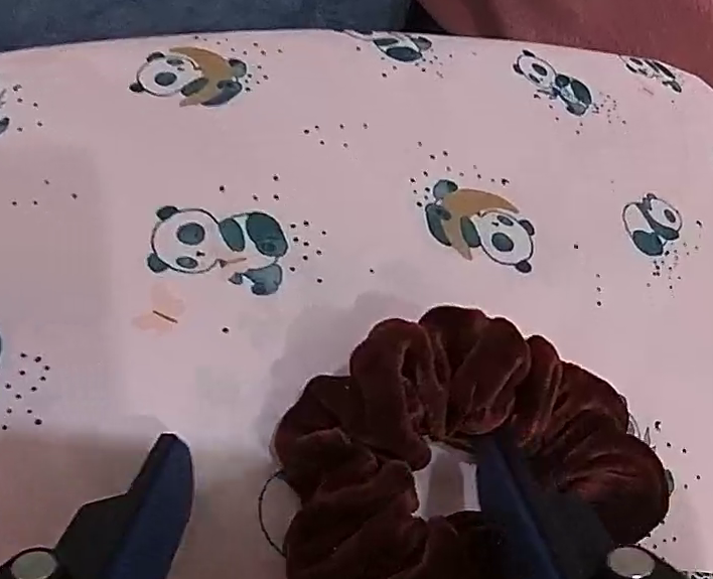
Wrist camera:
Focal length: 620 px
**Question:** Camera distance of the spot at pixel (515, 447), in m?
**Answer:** ~0.107 metres

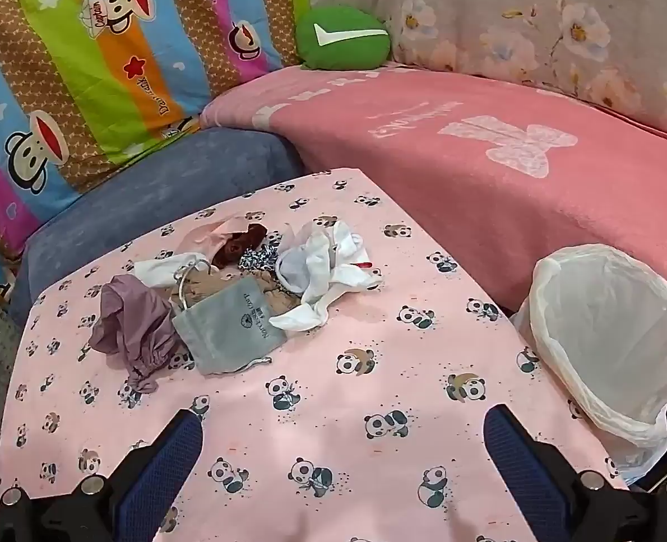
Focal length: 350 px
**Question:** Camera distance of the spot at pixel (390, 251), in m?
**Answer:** ~0.400 metres

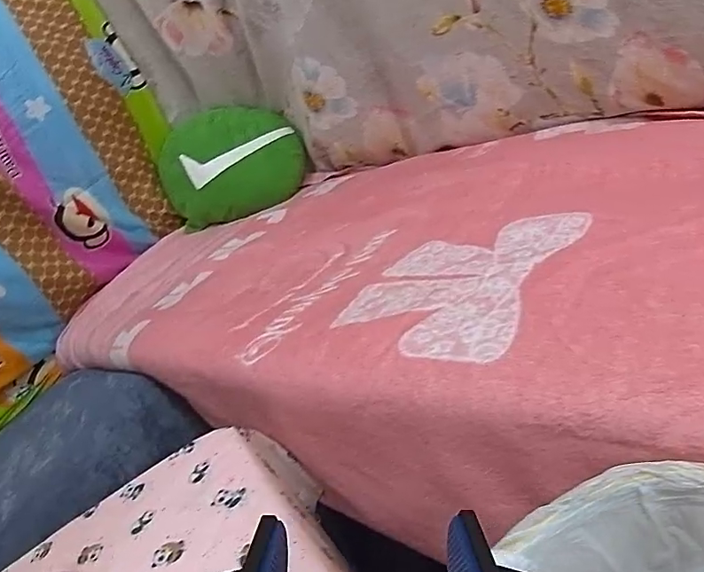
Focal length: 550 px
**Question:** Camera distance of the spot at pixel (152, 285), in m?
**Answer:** ~1.040 metres

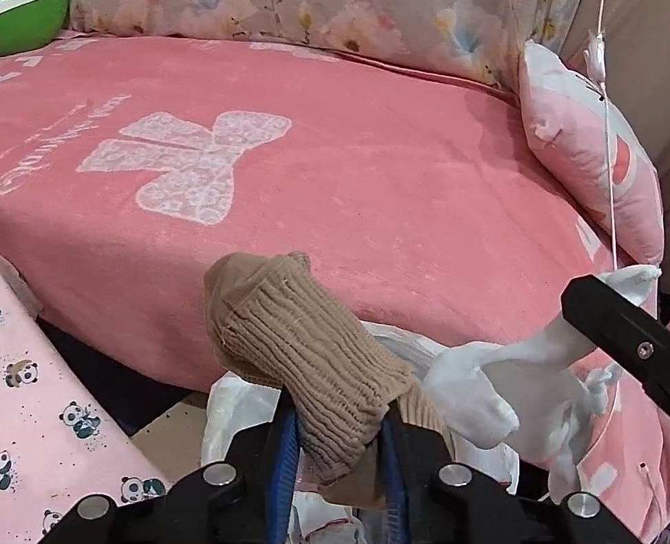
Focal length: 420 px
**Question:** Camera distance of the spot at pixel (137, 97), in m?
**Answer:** ~0.580 metres

